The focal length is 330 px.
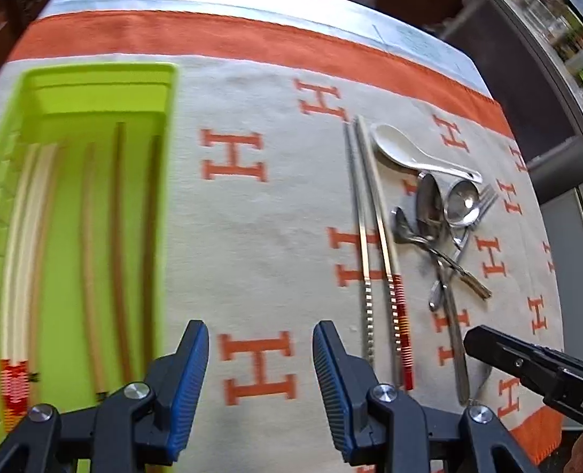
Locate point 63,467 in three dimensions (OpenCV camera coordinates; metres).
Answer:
(-0.057, 0.060, 0.054)

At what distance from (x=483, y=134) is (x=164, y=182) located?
1.361ft

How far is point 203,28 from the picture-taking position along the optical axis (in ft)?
0.89

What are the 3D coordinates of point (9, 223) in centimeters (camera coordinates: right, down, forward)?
(-17.8, -1.0, 15.3)

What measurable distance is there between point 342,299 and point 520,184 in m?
0.35

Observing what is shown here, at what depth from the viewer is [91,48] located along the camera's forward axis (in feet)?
0.73

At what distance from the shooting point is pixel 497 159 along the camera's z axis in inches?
14.73

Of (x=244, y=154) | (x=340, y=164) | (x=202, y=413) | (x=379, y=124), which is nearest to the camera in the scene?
(x=202, y=413)

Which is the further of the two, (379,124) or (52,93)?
(379,124)

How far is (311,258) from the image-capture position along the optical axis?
228mm

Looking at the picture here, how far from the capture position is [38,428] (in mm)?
53

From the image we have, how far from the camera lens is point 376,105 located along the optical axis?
310 millimetres

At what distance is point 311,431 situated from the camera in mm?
188

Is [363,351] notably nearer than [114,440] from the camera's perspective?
No

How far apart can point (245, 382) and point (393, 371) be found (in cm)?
11.2

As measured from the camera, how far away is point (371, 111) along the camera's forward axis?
0.30 meters

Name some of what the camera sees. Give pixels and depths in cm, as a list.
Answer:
- patterned cloth (258, 228): 22.2 cm

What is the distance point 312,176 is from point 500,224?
0.24m
